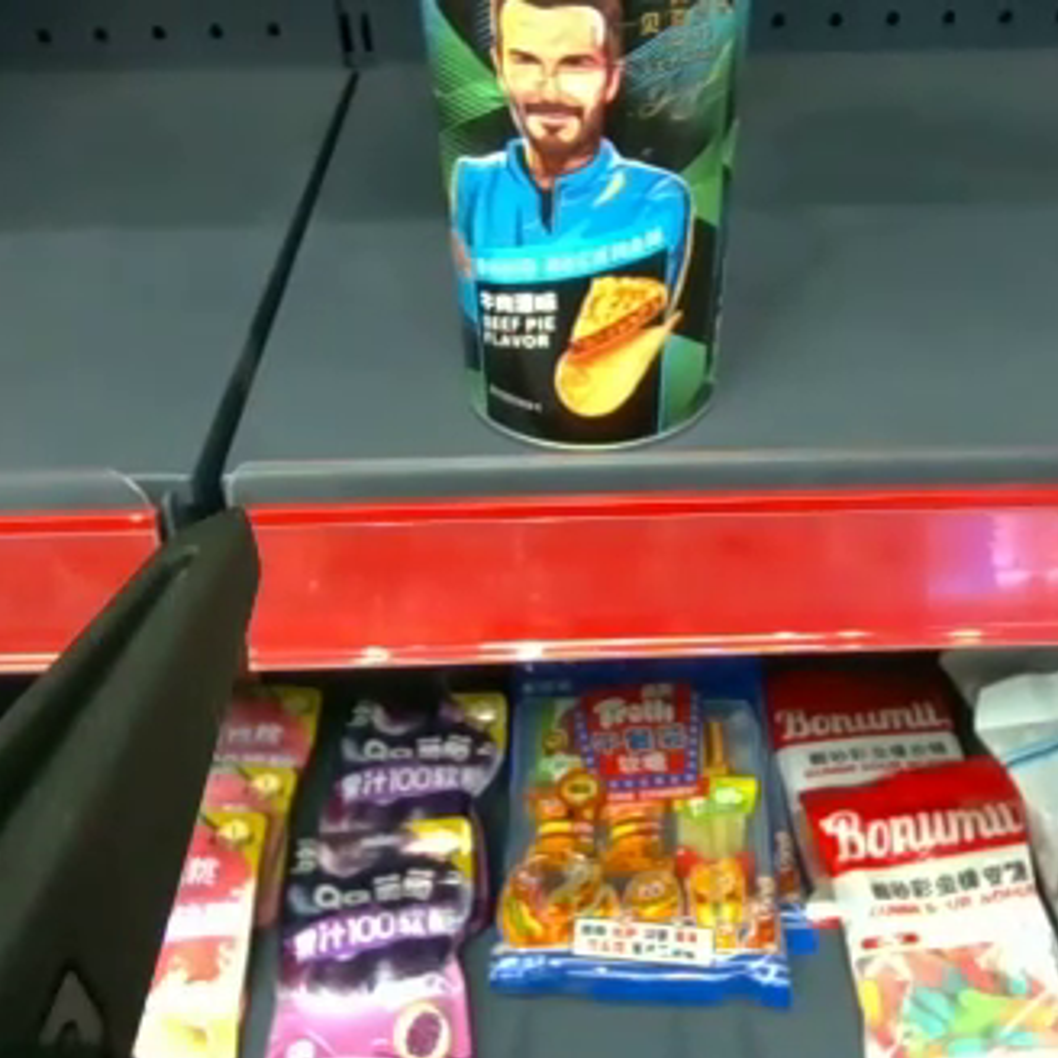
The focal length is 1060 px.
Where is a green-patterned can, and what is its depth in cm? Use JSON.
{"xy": [582, 82], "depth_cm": 18.9}
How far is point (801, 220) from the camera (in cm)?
34.2
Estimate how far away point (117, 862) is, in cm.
8.5
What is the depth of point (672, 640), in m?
0.243
